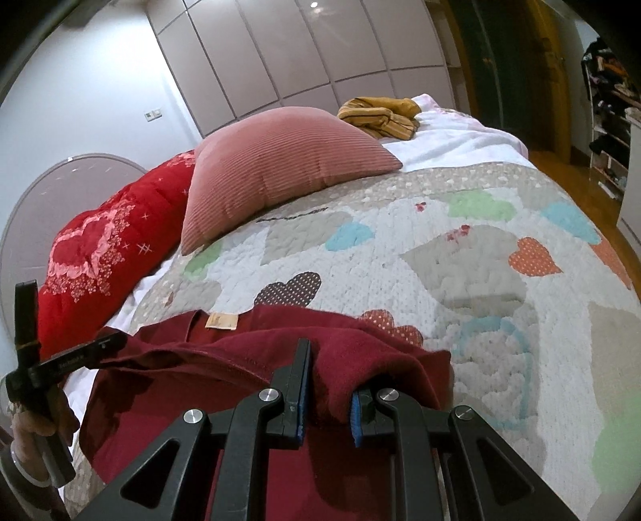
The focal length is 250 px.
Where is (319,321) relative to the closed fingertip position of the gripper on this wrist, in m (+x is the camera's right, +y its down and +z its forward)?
(-0.003, -0.005, 0.081)

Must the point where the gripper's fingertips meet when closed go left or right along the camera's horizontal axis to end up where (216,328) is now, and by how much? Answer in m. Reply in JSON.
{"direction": "left", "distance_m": 0.117}

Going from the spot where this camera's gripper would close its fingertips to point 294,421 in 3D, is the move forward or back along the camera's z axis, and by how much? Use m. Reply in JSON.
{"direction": "back", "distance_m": 0.061}

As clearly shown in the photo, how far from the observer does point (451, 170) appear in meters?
0.348

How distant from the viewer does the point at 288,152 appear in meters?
0.368

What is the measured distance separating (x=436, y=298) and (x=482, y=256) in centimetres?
7.1

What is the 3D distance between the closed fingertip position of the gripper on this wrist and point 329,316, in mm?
83

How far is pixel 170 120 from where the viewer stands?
1.461 m

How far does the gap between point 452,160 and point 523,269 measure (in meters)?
0.303

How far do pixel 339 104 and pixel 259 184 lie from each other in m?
1.634

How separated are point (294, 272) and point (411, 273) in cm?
13.4

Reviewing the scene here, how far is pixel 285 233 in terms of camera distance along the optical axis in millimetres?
349

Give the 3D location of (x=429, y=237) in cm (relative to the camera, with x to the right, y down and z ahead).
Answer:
(11.7, -5.1, 24.8)

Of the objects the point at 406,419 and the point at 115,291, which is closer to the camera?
the point at 406,419

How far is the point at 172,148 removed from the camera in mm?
1536

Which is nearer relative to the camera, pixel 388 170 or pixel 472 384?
pixel 472 384

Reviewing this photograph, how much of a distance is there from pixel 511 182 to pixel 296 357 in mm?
392

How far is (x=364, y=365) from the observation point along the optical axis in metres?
0.088

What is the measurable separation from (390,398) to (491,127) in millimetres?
3066

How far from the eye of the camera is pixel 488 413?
4.67 inches

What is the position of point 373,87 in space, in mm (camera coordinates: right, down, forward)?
(374, -1409, 1336)

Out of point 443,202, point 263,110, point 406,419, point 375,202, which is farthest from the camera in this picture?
point 263,110

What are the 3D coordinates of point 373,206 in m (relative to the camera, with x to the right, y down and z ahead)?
(0.073, -0.111, 0.335)

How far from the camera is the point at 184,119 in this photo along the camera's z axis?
63.04 inches

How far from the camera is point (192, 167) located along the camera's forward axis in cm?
55.7

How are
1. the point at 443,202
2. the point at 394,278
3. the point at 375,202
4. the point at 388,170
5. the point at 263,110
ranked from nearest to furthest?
the point at 394,278
the point at 443,202
the point at 375,202
the point at 388,170
the point at 263,110

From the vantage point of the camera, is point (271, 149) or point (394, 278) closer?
point (394, 278)
